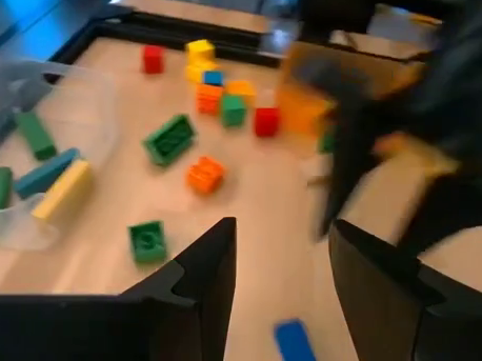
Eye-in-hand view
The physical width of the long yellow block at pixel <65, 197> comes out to 3.5 cm.
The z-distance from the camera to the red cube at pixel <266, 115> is 44.1 cm.
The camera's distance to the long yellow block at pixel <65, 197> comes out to 34.1 cm.
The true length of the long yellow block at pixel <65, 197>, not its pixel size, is 7.3 cm.
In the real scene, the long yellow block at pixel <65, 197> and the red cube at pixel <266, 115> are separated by 25.2 cm, point to point.
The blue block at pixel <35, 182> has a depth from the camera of 35.3 cm.
